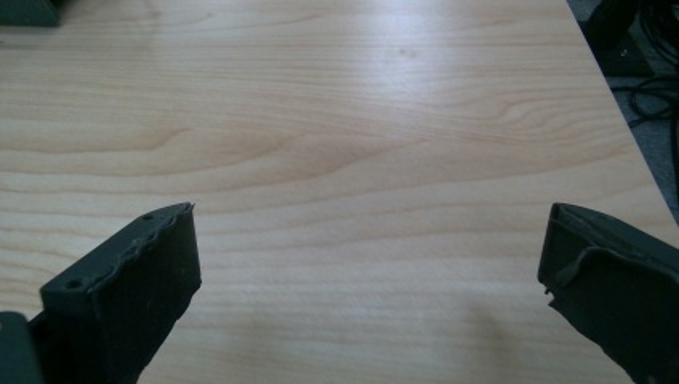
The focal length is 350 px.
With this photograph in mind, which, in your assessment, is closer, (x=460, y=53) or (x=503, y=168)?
(x=503, y=168)

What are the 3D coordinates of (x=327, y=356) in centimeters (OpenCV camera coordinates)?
(-0.3, 5.0, 10.7)

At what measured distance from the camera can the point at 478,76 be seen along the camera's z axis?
0.173 meters

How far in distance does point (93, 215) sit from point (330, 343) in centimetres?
10.8

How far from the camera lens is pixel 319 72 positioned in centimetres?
18.0

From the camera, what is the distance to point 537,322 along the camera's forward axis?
0.358ft

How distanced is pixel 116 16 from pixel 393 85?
187 mm

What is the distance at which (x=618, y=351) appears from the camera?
0.067m

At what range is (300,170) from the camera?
14.7 centimetres

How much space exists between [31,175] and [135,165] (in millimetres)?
46

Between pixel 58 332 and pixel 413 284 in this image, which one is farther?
pixel 413 284

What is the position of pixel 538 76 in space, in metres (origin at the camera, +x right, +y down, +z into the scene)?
(0.100, -0.058, 0.171)

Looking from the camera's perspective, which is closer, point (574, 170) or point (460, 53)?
point (574, 170)

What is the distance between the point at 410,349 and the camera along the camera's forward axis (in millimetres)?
107

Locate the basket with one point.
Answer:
[28,12]

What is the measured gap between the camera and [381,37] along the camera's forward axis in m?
0.194

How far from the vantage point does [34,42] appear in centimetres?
21.0

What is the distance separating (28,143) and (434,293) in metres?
0.194
